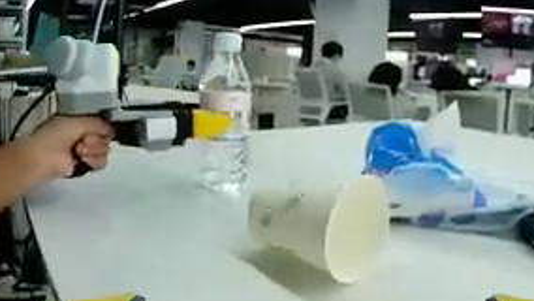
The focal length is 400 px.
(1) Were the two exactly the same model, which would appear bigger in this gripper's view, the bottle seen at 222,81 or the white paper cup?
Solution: the white paper cup
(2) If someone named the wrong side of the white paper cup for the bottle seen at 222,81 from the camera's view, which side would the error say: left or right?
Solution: right
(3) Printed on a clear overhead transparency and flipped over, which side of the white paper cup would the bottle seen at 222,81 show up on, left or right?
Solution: right
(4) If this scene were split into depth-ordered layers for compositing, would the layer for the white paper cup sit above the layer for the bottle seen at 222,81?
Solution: yes
